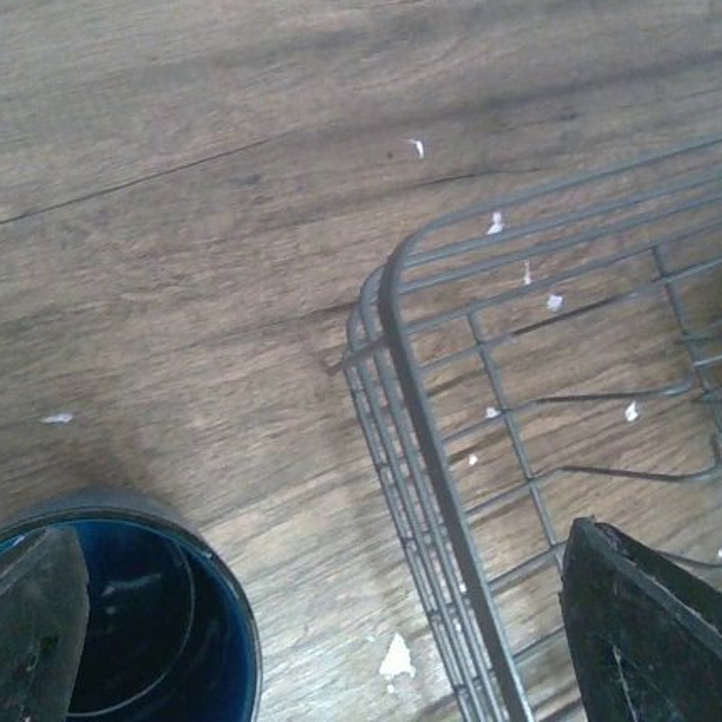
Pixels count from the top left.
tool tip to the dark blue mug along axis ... 9.6 cm
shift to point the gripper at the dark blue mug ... Left by 5.6 cm, down by 13.6 cm
